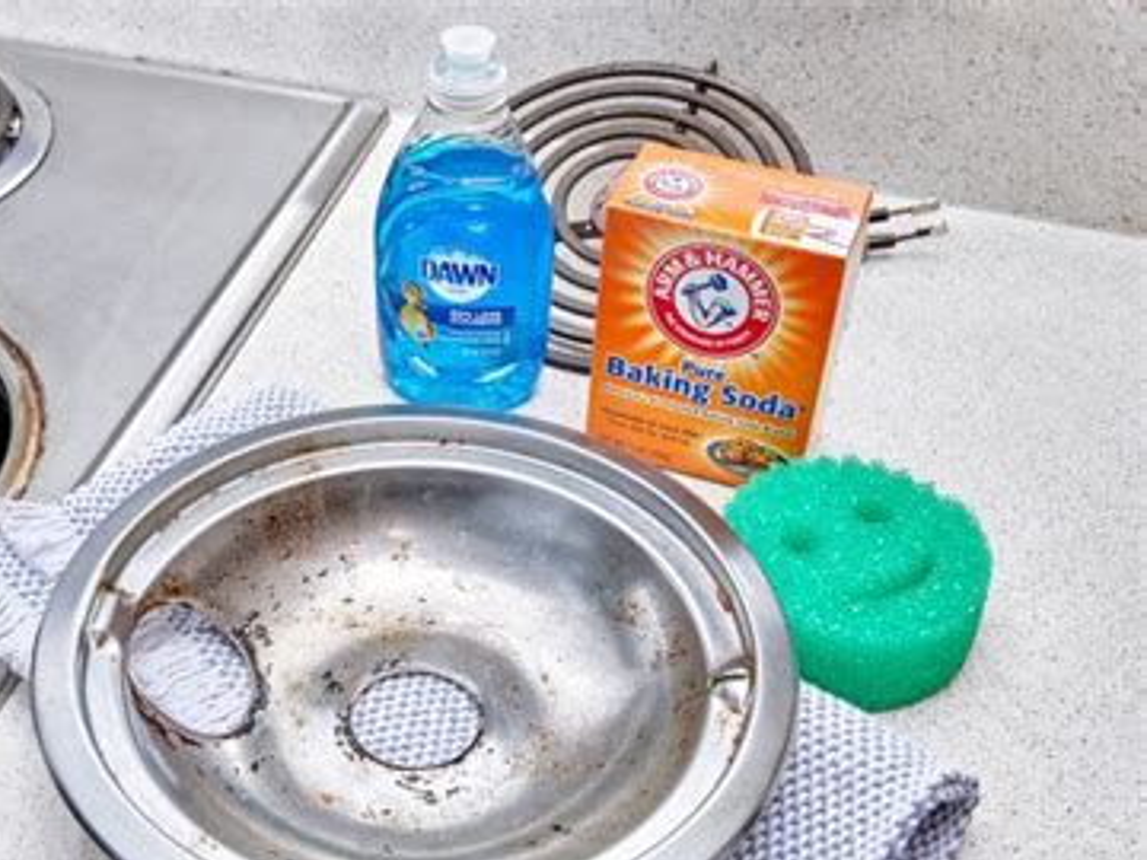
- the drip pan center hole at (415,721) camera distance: 88.7 cm
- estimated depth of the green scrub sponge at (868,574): 88.1 cm
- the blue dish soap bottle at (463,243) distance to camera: 96.2 cm
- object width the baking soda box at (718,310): 8.9 cm
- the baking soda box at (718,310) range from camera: 92.3 cm
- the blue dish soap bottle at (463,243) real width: 6.9 cm
